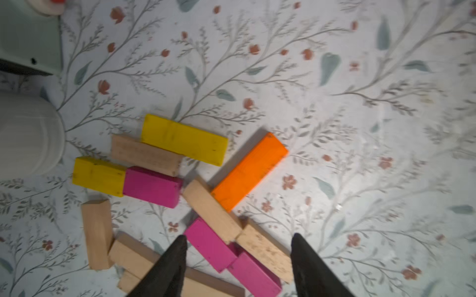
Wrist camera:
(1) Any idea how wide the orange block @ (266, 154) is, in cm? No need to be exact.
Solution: 3
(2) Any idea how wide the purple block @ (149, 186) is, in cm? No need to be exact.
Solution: 3
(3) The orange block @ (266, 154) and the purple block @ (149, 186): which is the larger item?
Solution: orange block
